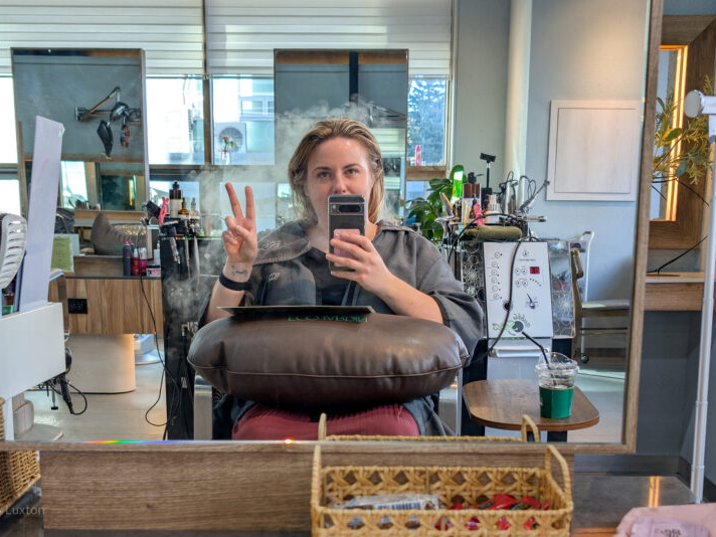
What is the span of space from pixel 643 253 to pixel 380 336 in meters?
0.47

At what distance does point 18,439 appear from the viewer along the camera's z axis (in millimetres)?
882

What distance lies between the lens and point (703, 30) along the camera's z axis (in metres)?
1.11

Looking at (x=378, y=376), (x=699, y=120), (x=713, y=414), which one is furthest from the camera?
(x=713, y=414)

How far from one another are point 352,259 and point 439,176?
0.67ft

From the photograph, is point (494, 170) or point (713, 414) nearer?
point (494, 170)

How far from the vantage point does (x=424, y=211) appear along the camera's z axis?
900 millimetres

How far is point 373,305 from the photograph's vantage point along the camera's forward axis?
88 cm

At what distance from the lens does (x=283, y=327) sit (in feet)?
2.78

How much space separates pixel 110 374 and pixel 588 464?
0.90 m

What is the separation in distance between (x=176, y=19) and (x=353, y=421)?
2.39 ft

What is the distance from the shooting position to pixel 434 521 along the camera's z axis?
2.27 ft

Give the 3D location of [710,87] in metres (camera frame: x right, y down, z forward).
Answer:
(0.75, -0.38, 1.15)

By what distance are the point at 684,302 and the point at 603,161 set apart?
1.50 ft

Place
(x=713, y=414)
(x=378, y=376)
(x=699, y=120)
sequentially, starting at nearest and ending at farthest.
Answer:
(x=378, y=376)
(x=699, y=120)
(x=713, y=414)

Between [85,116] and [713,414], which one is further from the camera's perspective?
[713,414]

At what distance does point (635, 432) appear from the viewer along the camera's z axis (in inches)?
36.3

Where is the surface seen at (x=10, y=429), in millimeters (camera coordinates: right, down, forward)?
(-593, 275, 883)

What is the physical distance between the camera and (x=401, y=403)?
0.89 m

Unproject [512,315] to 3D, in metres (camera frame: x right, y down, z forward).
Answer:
(0.27, 0.08, 0.93)

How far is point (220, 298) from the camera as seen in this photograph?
0.88 meters

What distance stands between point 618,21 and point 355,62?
1.46 ft
